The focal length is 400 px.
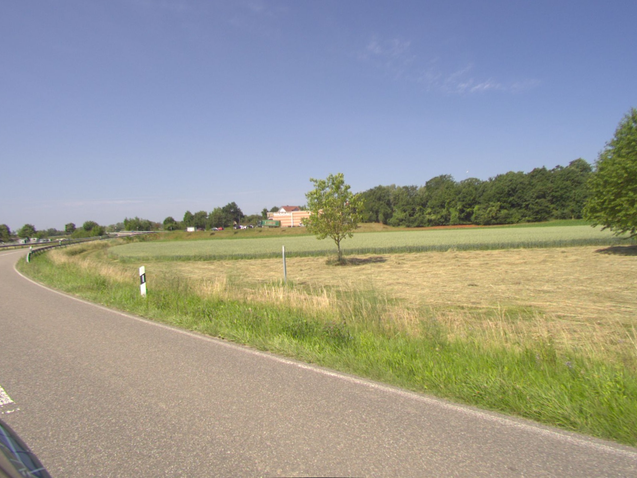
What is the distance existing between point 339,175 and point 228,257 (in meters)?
16.8

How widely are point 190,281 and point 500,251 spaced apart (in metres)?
29.1

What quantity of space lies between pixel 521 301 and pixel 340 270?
1480 cm

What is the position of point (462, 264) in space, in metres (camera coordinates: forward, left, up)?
(25.65, -9.33, -1.58)

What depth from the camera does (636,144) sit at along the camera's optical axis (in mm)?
26284

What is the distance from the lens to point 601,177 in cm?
2753

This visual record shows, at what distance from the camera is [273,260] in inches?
1422

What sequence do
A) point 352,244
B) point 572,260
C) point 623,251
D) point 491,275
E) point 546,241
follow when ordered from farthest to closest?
point 352,244 → point 546,241 → point 623,251 → point 572,260 → point 491,275

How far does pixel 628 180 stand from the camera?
26521mm

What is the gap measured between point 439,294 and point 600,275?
987 centimetres

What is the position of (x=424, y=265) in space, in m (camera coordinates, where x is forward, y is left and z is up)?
(27.58, -7.38, -1.75)

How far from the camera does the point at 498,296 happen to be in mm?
13680

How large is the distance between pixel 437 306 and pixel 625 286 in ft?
28.7

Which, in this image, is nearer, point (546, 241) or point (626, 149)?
point (626, 149)

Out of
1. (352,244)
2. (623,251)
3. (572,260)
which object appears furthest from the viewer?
(352,244)

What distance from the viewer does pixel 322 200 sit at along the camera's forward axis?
29.1m

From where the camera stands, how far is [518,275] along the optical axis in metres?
20.1

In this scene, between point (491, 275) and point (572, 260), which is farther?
point (572, 260)

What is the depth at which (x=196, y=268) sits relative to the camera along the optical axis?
32.5m

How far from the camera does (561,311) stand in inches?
425

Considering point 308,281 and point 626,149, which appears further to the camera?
point 626,149

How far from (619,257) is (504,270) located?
969 centimetres

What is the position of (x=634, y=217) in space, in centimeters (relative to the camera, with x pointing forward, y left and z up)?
(2556, -2045, 133)
